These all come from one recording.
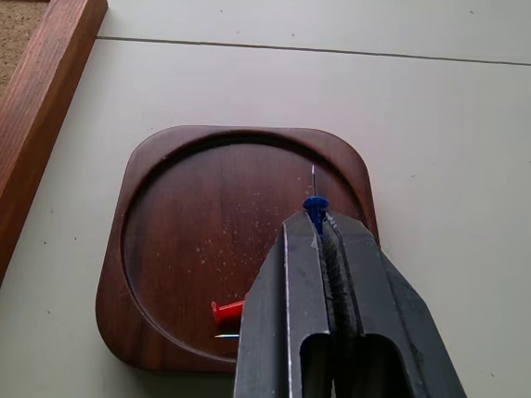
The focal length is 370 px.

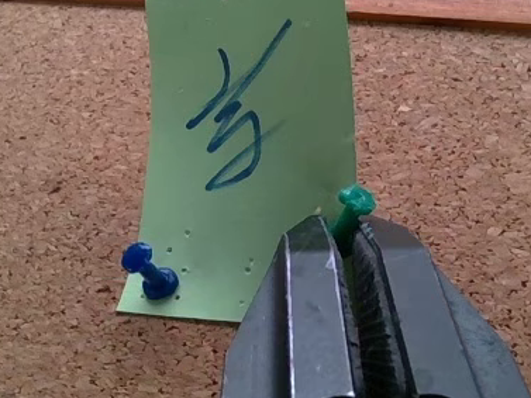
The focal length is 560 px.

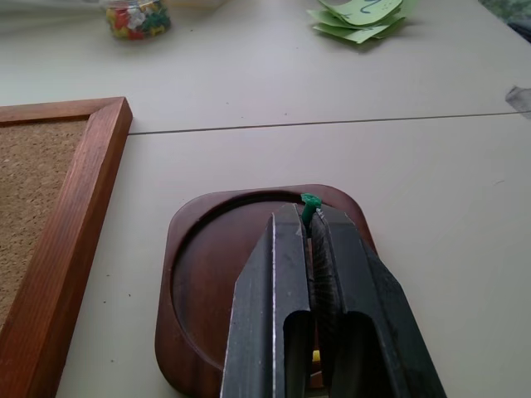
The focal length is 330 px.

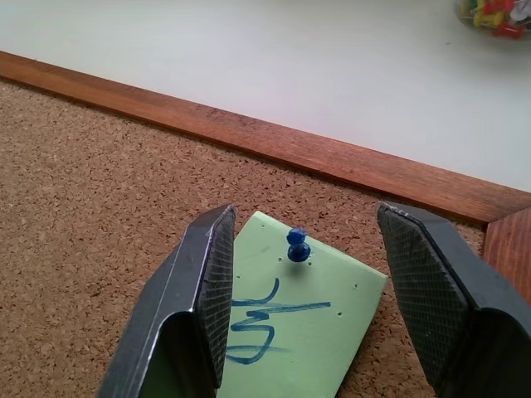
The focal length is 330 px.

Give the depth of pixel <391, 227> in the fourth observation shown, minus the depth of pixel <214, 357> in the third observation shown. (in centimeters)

-2.0 centimetres

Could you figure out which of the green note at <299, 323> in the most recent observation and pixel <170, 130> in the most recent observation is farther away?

pixel <170, 130> in the most recent observation

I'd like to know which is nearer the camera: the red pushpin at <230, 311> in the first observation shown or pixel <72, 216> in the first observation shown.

the red pushpin at <230, 311> in the first observation shown

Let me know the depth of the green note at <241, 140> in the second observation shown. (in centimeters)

11.2 centimetres

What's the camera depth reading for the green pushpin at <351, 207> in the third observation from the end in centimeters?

9.7 centimetres

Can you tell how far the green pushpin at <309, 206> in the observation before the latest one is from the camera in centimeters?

9.2 centimetres

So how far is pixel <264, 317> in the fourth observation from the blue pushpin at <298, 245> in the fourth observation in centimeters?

2.6 centimetres

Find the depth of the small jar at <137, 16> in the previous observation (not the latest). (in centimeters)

30.5 centimetres

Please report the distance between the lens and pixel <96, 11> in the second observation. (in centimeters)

18.2 centimetres

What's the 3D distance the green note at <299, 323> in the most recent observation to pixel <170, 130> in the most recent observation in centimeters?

10.2 centimetres

